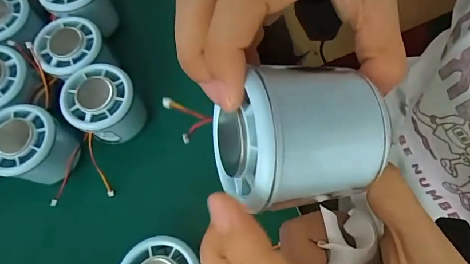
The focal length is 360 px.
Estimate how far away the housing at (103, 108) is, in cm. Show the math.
Opposite edges: (59, 105), (144, 105)
Actual span ≈ 7.5 cm
Apparent span = 144 - 59 = 85 px
Distance from the camera = focal length * actual span / apparent span = 360 * 7.5 / 85 = 31.8 cm
